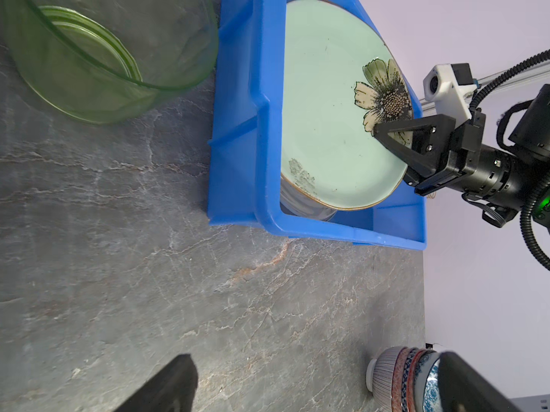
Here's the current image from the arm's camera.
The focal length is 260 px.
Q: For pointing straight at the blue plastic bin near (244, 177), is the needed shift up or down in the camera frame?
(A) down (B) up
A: (B)
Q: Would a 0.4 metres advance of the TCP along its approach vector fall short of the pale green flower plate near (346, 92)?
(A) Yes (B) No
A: (B)
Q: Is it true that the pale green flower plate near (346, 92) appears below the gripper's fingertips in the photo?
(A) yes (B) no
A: (B)
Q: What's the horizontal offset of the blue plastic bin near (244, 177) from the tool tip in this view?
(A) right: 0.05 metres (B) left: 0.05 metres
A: (B)
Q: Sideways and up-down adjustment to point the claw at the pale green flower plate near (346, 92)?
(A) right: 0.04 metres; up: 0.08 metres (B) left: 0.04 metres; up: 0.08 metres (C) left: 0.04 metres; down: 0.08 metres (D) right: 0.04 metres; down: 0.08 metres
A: (A)
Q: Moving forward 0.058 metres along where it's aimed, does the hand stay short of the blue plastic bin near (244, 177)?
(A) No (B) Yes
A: (B)
